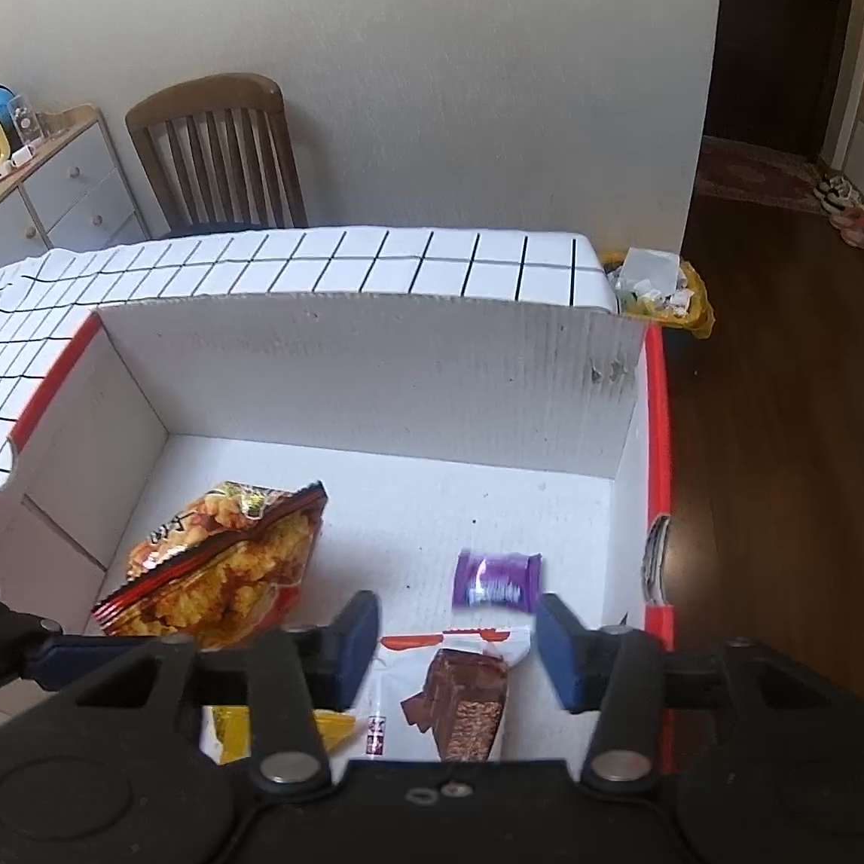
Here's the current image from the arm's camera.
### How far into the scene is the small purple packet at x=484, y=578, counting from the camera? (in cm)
25.3 centimetres

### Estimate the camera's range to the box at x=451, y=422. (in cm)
26.9 centimetres

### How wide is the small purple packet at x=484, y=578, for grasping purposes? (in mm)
24 millimetres

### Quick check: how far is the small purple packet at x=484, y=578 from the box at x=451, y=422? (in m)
0.076 metres

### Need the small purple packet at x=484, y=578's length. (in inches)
1.6 inches

